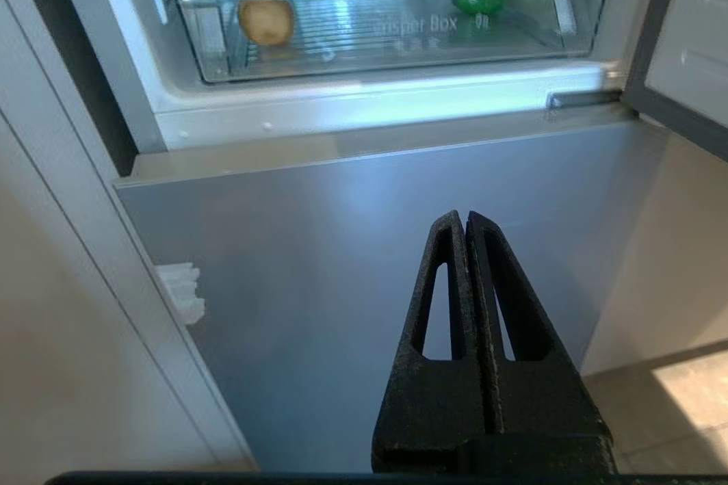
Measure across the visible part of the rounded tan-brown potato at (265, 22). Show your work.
Physical size ≈ 5.8 cm
Opposite edges: (239, 23), (294, 21)
Size in pixels = √((294 − 239)² + (23 − 21)²) = 55 px
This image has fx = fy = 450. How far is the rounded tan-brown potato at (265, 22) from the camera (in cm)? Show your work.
Depth = focal length × physical size ÷ size in pixels = 450 × 5.8 ÷ 55 = 47.5 cm
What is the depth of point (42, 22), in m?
0.39
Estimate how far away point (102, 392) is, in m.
0.67
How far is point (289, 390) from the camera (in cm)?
64.4
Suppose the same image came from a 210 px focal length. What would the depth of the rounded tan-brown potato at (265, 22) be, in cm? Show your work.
Depth = focal length × physical size ÷ size in pixels = 210 × 5.8 ÷ 55 = 22.1 cm
